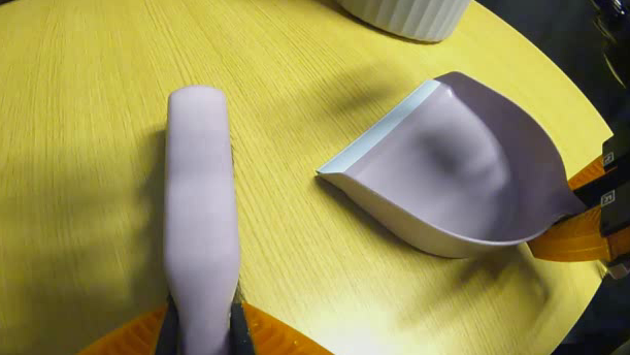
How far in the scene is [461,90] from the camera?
0.300 m

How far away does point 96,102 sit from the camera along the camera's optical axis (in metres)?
0.202

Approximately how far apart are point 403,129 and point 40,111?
0.963ft

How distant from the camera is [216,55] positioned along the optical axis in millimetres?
260

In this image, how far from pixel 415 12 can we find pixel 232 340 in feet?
1.213

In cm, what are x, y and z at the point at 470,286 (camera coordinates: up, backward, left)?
(-8.7, -21.0, -12.0)

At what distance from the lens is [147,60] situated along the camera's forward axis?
0.781 feet

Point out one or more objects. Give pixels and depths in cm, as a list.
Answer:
- round yellow wooden table [30, 175]: 15.9 cm
- dustpan [453, 165]: 26.1 cm
- small lilac broom [199, 196]: 12.7 cm

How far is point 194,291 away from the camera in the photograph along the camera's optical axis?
0.112 m

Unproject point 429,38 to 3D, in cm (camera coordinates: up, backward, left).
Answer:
(18.0, -35.4, -15.2)

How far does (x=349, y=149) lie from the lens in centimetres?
23.8

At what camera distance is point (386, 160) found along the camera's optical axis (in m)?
0.245

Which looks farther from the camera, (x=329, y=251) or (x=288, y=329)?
(x=329, y=251)

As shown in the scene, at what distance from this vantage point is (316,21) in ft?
1.082

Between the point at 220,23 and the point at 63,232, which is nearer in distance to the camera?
the point at 63,232

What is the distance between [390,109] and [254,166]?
0.136m

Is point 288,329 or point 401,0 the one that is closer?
point 288,329

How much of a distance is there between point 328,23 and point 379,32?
0.065 m
